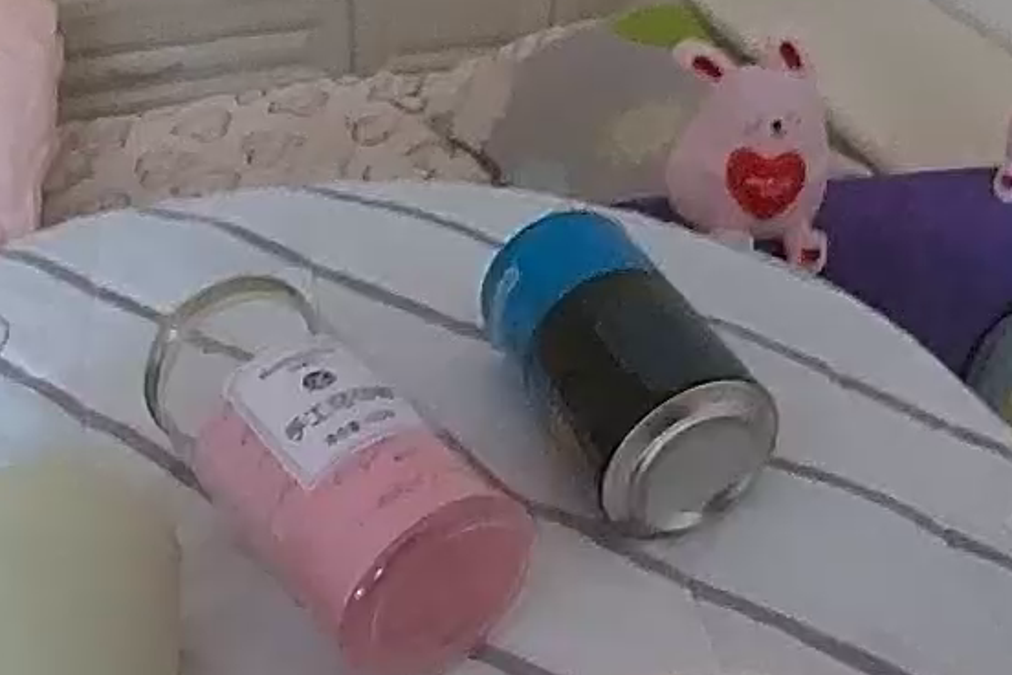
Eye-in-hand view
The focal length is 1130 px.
When passing the pink-filled jar over to the blue lid, does the object travel leftward in the photo? no
Starting a slow downward pan at the top of the picture, which would a viewer see before the other: the blue lid or the pink-filled jar? the blue lid
Sweeping your eyes across the image from left to right, which do you reach first, the blue lid or the pink-filled jar? the pink-filled jar
